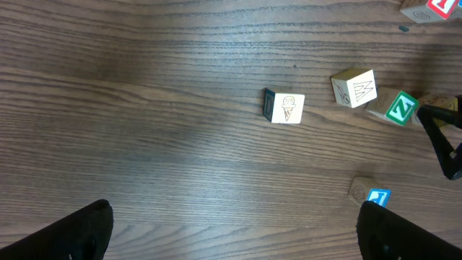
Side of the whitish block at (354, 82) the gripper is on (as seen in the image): left
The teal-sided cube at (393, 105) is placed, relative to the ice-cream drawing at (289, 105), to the right in this shot.
